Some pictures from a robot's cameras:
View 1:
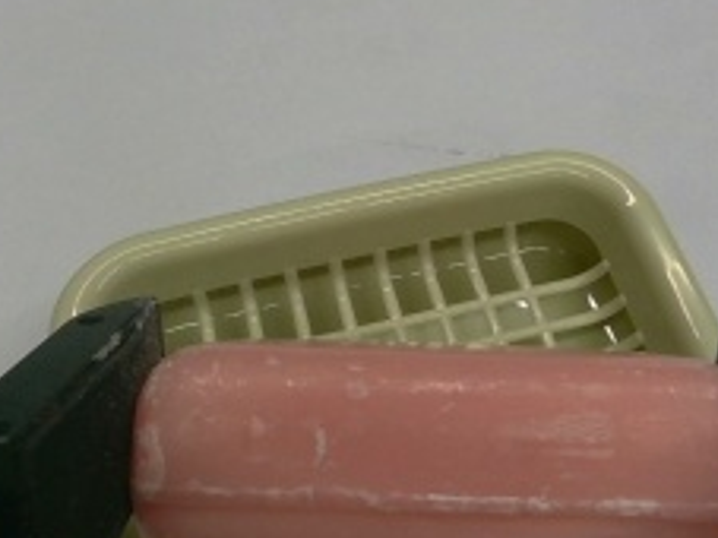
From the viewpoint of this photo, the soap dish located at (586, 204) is 0.145 m away.
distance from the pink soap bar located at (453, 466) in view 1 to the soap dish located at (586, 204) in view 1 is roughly 0.088 m
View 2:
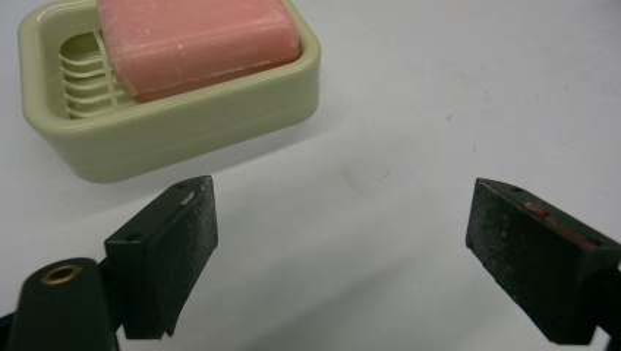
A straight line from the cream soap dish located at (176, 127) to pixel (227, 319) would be 0.079 m long.
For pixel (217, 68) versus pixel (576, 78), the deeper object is pixel (576, 78).
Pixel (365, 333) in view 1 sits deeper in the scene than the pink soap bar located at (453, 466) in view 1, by 0.069 m.
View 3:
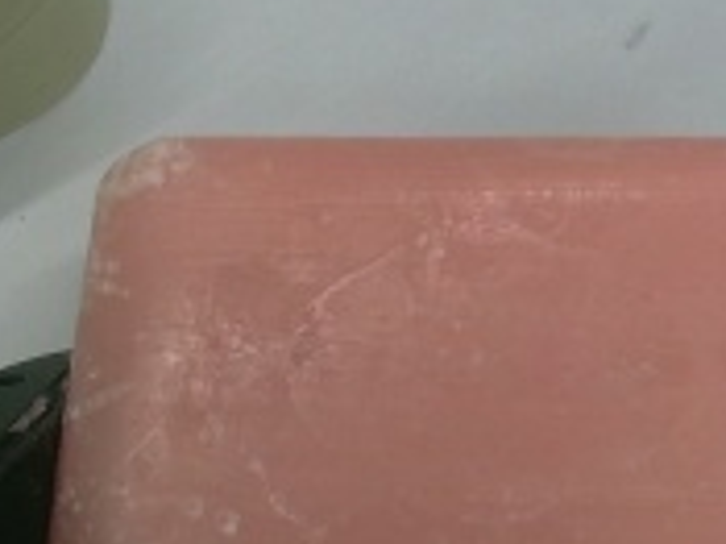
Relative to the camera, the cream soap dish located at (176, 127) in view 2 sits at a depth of 0.131 m.
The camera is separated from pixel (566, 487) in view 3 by 0.069 m.
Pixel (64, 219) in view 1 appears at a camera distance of 0.180 m.
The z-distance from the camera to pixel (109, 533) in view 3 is 0.069 m.
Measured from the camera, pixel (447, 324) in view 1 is 0.143 m away.
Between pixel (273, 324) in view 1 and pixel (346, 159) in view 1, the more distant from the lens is pixel (346, 159) in view 1.
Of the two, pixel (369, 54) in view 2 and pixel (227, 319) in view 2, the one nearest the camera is pixel (227, 319) in view 2.
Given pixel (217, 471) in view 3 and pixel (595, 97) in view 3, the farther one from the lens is pixel (595, 97) in view 3.
